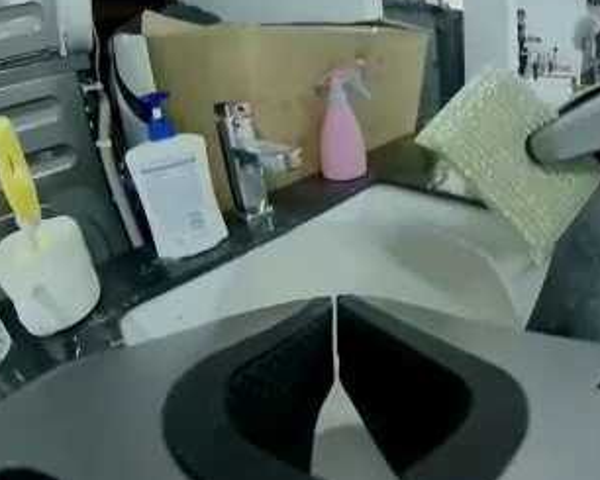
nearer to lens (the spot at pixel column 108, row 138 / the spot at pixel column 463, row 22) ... the spot at pixel column 108, row 138
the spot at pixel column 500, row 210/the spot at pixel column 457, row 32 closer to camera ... the spot at pixel column 500, row 210
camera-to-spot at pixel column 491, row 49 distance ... 109.8 cm
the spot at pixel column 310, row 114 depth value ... 48.5 cm
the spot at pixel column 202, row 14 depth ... 100.7 cm
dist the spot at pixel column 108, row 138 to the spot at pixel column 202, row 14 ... 88.1 cm
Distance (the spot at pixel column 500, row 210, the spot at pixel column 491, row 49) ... 153.2 cm
